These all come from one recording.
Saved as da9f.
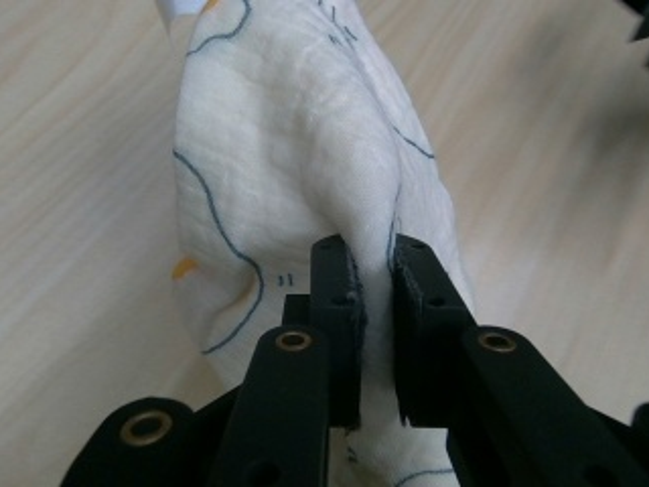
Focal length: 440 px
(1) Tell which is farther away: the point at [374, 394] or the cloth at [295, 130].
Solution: The cloth at [295, 130] lies farther out.
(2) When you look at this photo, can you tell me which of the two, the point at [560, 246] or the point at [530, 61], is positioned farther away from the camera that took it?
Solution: The point at [530, 61] is farther.
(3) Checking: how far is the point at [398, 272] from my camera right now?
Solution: It's 9.3 centimeters away.
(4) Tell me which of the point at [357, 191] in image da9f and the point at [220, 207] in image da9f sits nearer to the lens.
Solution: the point at [357, 191] in image da9f
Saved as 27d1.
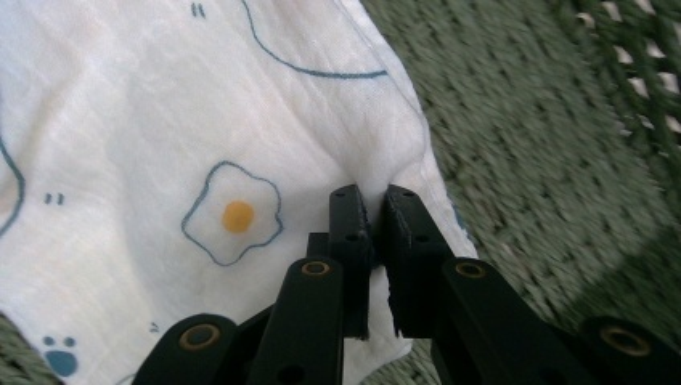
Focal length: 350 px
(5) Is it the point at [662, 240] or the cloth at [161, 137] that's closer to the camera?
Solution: Looks like the cloth at [161, 137].
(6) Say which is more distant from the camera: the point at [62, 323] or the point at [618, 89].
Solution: The point at [618, 89] lies farther out.
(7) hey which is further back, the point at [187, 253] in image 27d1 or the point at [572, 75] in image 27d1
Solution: I'd go with the point at [572, 75] in image 27d1.
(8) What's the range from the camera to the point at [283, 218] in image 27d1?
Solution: The camera is 9.7 centimeters from the point at [283, 218] in image 27d1.
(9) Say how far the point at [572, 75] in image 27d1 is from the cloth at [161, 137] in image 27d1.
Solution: I'd say 13.4 centimeters.
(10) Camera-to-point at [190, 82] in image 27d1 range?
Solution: Roughly 8.8 centimeters from the viewpoint.
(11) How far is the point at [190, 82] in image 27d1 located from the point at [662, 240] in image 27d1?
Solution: I'd say 17.7 centimeters.
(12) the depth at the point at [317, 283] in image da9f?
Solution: Roughly 8.7 centimeters.
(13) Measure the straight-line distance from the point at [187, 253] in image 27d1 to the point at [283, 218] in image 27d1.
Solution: I'd say 2.8 centimeters.
